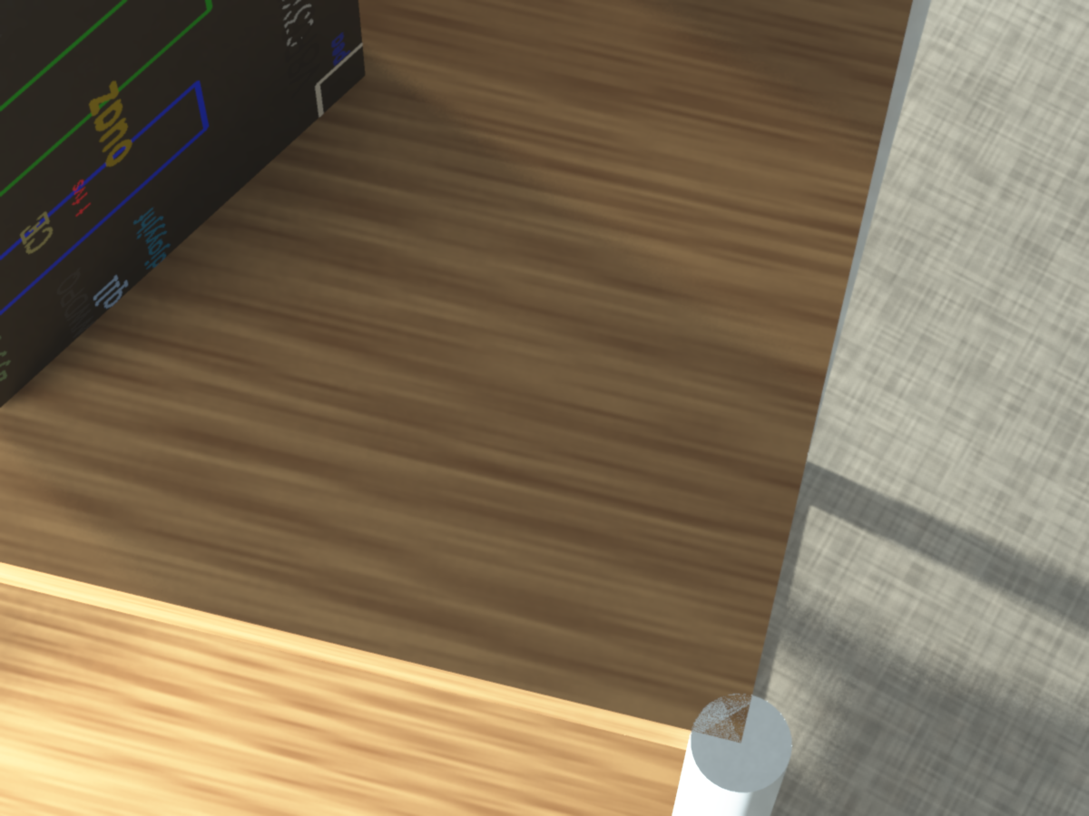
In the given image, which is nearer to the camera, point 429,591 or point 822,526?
point 429,591

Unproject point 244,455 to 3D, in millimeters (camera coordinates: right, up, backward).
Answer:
(-54, -9, -530)

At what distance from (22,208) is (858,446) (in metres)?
0.815

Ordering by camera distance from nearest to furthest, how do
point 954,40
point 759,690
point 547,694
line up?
point 547,694 < point 759,690 < point 954,40

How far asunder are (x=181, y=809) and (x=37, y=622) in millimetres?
62

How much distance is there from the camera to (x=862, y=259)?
1.299m

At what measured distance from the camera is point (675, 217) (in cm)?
54.9

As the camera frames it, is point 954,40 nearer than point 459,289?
No

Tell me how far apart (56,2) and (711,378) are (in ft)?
0.492

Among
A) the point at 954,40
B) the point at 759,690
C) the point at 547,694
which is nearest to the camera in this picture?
the point at 547,694

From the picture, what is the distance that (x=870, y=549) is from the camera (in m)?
1.249

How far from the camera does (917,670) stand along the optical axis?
48.41 inches

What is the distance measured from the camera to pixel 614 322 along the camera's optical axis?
541 millimetres

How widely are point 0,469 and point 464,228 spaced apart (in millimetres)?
96

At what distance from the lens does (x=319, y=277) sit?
1.783 feet

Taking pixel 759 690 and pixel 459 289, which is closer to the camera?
pixel 459 289

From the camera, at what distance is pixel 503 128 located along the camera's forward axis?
55.5 cm

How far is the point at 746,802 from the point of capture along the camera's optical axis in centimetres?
51.6

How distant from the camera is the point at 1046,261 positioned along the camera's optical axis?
4.263 ft

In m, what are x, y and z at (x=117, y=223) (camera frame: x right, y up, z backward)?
(-0.075, 0.032, -0.517)

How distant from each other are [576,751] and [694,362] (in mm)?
225

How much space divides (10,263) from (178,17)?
5.1cm

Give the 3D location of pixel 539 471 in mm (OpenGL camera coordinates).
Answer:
(-1, -11, -530)
